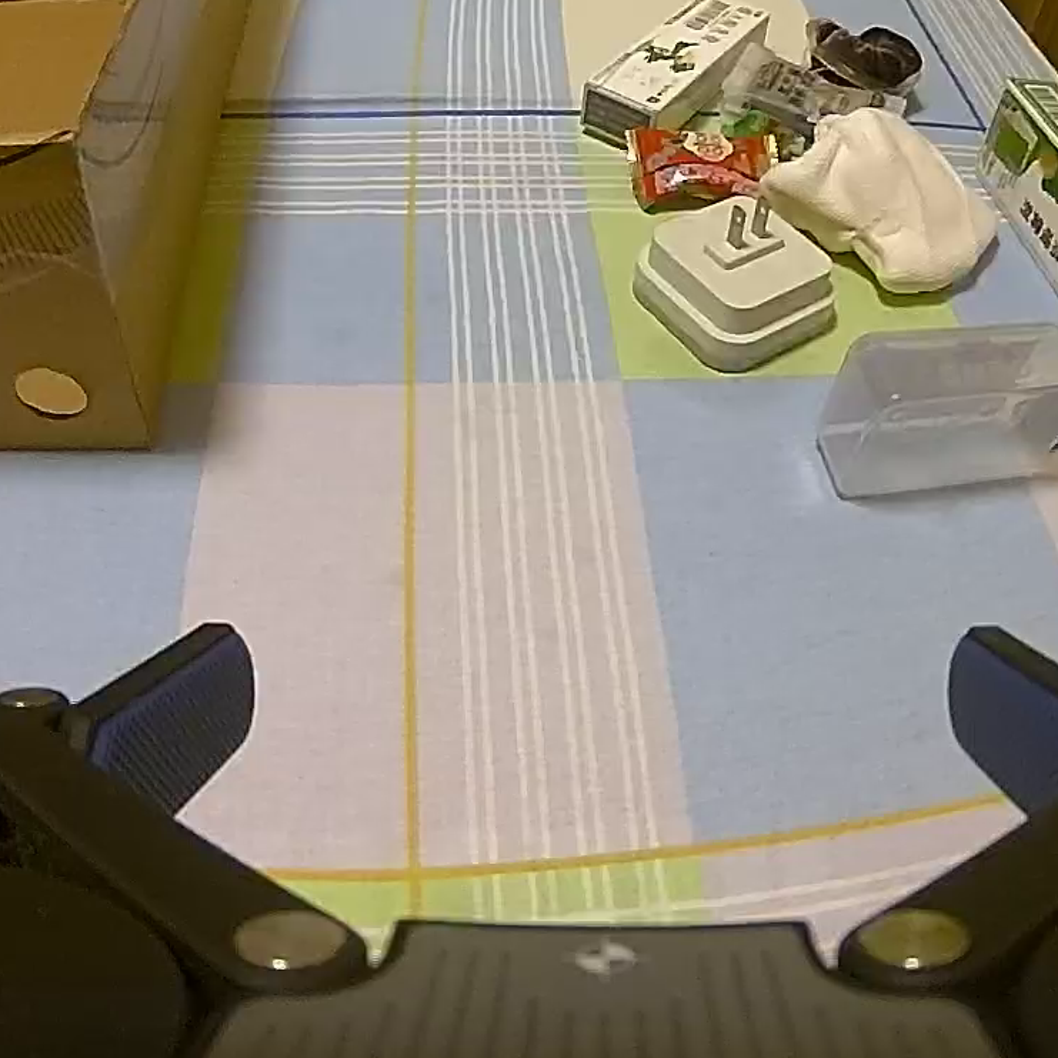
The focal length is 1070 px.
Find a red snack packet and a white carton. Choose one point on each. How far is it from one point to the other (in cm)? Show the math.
Red snack packet: at (697, 160), depth ≈ 46.0 cm
White carton: at (674, 53), depth ≈ 50.2 cm
Difference in the image plane ≈ 6.3 cm
Depth difference = 50.2 − 46.0 = 4.2 cm
Total distance = √(difference in the image plane² + depth difference²) = √(6.3² + 4.2²) = 7.6 cm
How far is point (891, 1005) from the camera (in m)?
0.053
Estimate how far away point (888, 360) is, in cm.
33.9
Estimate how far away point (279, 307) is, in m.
0.397
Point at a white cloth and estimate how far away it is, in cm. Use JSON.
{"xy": [895, 196], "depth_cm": 43.0}
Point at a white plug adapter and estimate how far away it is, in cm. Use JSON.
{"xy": [733, 296], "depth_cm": 38.7}
